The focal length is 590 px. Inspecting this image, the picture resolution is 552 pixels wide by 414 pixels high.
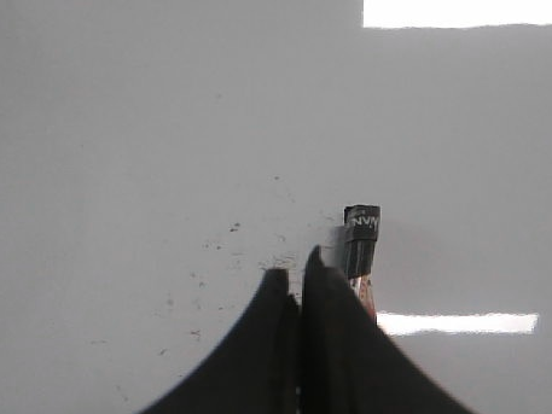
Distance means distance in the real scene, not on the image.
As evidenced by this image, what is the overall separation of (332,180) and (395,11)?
13.0 centimetres

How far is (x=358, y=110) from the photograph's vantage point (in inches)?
15.24

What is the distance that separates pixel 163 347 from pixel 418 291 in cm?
15.5

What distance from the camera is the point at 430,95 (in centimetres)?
38.8

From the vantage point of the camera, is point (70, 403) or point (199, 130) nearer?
point (70, 403)

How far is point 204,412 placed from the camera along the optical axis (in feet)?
0.23

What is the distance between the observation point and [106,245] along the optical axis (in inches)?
14.56

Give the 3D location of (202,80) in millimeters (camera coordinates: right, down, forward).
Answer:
(-49, -85, 394)

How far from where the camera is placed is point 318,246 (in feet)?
1.18

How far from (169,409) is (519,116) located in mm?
366

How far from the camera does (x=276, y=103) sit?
39.0cm

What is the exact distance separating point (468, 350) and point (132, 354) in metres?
0.20

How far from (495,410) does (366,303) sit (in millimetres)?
97

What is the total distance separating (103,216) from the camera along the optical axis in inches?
14.73

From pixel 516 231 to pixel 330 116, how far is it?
138mm

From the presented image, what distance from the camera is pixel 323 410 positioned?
8.5cm

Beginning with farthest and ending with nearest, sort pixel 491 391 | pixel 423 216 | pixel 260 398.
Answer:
1. pixel 423 216
2. pixel 491 391
3. pixel 260 398

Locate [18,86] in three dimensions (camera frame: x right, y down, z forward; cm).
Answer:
(-16.7, -7.9, 39.5)

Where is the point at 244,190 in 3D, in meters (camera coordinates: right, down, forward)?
(-0.020, -0.011, 0.377)

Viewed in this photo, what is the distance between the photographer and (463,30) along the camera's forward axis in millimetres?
398

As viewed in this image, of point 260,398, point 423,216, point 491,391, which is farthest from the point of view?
point 423,216

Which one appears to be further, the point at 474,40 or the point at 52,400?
the point at 474,40

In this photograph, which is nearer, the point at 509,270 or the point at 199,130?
the point at 509,270
